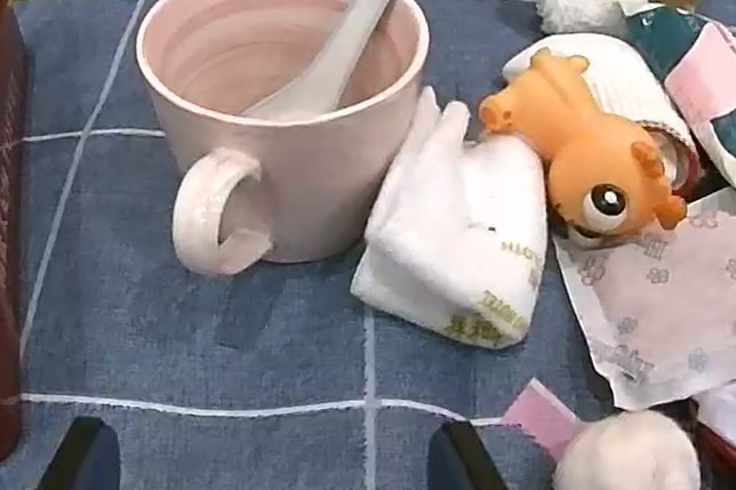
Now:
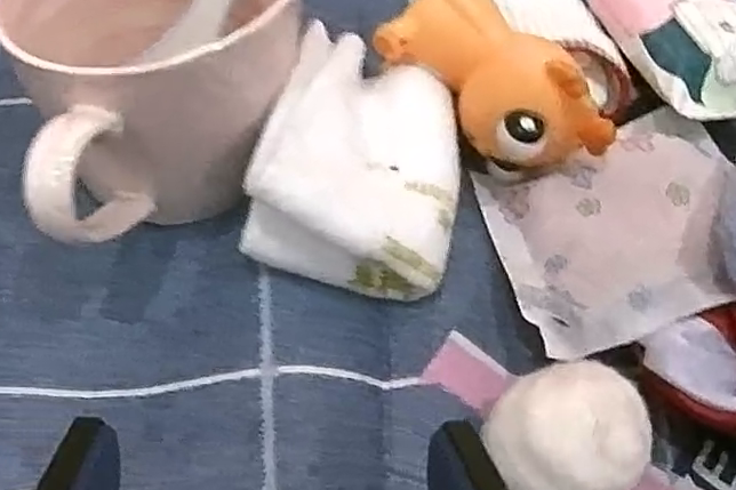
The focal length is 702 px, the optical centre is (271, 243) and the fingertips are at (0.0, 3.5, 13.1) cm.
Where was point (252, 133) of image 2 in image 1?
[370, 188]
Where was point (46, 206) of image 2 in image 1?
[193, 240]
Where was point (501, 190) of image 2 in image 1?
[579, 254]
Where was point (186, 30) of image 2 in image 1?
[309, 84]
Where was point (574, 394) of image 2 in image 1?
[637, 440]
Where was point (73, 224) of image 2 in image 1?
[213, 258]
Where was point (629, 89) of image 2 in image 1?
[697, 168]
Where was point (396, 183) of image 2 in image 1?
[493, 242]
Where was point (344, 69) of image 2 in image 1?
[452, 135]
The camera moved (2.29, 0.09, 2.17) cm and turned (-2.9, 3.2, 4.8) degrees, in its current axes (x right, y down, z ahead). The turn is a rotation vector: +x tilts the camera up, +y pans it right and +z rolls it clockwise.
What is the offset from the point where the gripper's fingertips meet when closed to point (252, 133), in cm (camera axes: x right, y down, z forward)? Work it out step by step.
Same point in image 1: (370, 188)
Lens distortion: small
Without the rotation = (370, 188) rotated by (2.9, -3.2, -4.8) degrees = (324, 146)
Disparity in x = 324 - 252 = 72 px
Pixels from centre = 324 - 271 = 53 px
Depth = (focal length · move right - pixels from centre · move ahead) / disparity = (702 · 2.29 - 53 · 2.17) / 72 = (1607.58 - 115.01) / 72 = 1492.57 / 72 = 20.7 cm
Right of the camera = (x - centre x) · depth / focal length = (252 - 271) · 20.7 / 702 = -0.6 cm
Down from the camera = (y - centre y) · depth / focal length = (133 - 243) · 20.7 / 702 = -3.2 cm
Offset = (right, down, depth) - fingertips = (-0.6, -3.2, 20.7) - (0.0, 3.5, 13.1) = (-0.6, -6.7, 7.6) cm
Is that point where the fingertips would close? no
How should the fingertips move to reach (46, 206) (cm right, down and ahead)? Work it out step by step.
Same point in image 1: (193, 240)
Lens distortion: too large to triangulate
Estimated depth ≈ 16.6 cm
Right of the camera ≈ -5.5 cm
Down from the camera ≈ -0.9 cm
Offset = (right, down, depth) - fingertips = (-5.5, -0.9, 16.6) - (0.0, 3.5, 13.1) = (-5.5, -4.4, 3.5) cm
Is that point where the fingertips would close? no
